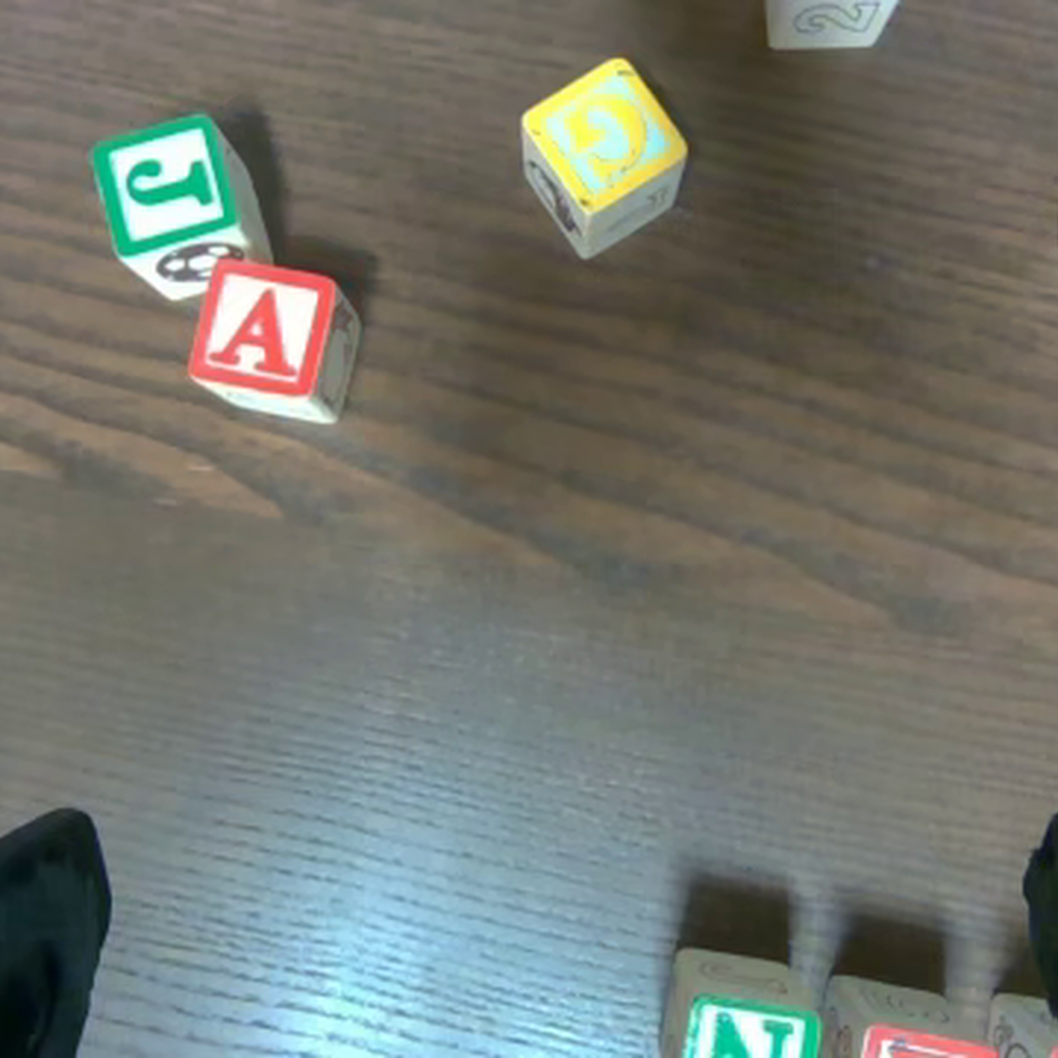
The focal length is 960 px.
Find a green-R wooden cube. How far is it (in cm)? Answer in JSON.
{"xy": [171, 171], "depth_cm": 22.6}
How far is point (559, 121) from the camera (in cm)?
22.8
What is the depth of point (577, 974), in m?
0.24
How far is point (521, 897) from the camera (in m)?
0.24
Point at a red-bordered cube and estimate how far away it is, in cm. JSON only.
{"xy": [274, 342], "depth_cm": 22.2}
